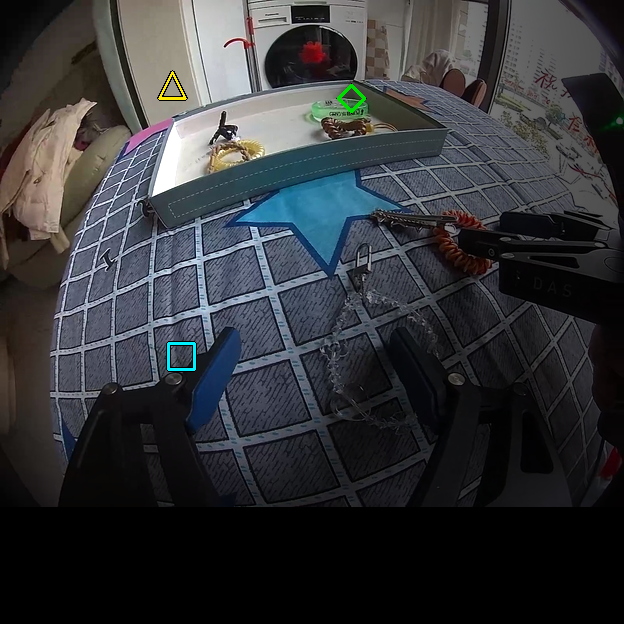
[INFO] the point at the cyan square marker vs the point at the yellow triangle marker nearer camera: point at the cyan square marker
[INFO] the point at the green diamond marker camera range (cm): 32.5
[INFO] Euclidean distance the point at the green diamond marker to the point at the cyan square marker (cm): 41.5
